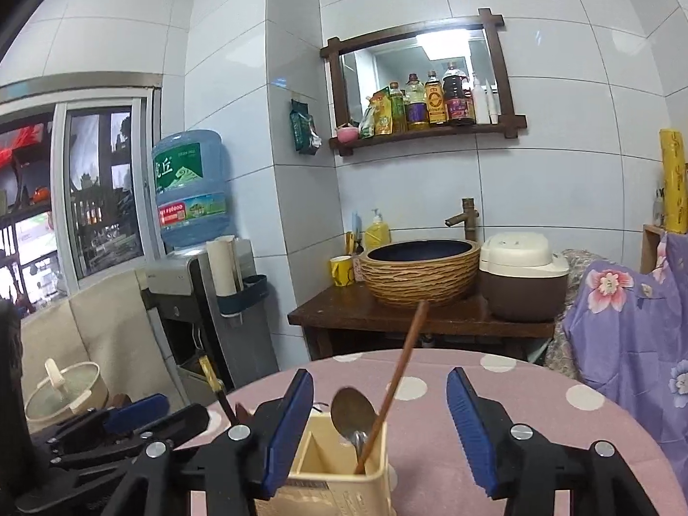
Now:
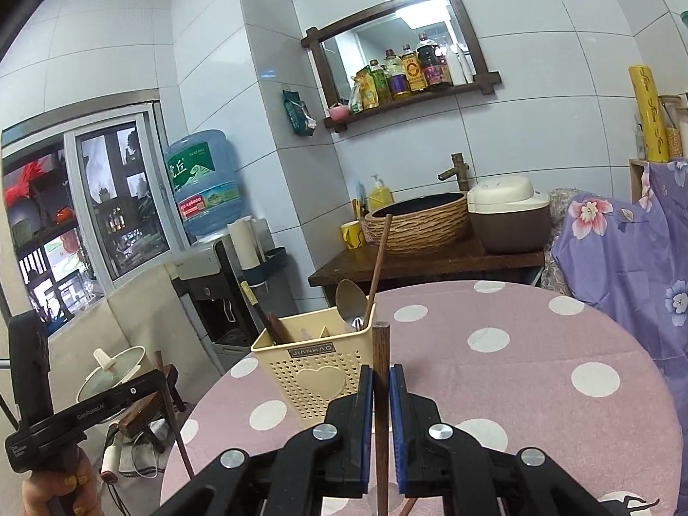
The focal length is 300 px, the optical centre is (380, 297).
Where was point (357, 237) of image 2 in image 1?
[346, 274]
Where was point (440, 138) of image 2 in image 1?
[452, 179]
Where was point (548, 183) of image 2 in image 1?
[560, 242]
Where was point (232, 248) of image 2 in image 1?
[208, 269]
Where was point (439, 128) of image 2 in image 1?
[453, 168]
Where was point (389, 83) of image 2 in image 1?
[406, 111]
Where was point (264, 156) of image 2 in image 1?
[258, 170]
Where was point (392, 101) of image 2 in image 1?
[406, 130]
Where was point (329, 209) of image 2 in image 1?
[320, 239]
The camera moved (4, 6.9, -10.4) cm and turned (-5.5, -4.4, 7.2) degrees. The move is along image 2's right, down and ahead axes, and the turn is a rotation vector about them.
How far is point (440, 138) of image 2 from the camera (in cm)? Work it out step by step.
Same point in image 1: (452, 179)
Lens distortion: too large to triangulate
Estimated depth ≈ 108.9 cm
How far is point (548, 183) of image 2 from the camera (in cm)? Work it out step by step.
Same point in image 1: (560, 242)
Lens distortion: too large to triangulate
Estimated depth ≈ 100.9 cm
